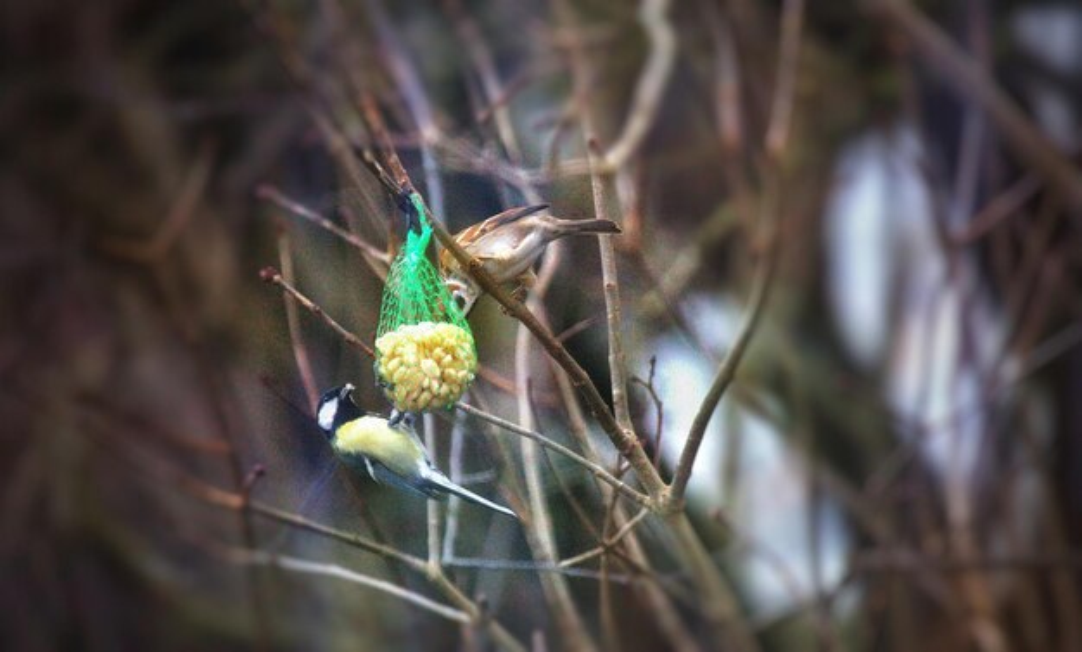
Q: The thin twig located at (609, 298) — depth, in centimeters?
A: 135 cm.
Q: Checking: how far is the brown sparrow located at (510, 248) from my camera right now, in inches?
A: 52 in.
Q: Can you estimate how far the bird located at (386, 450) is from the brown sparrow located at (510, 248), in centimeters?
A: 15 cm.
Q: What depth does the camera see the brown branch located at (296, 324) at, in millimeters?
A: 1356 mm.
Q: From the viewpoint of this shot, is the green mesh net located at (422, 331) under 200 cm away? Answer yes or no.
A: Yes.
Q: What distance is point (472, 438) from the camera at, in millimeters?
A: 1353 mm.
